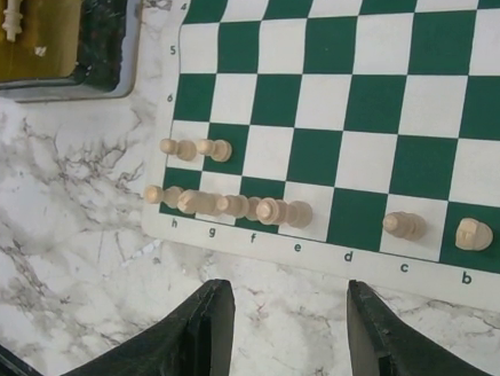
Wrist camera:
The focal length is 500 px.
What is the projected distance from the fingertips to the board at x=398, y=73 along the approach direction? -> 0.189 metres.
To center the gripper on the board at x=398, y=73, go left or right? -> Right.
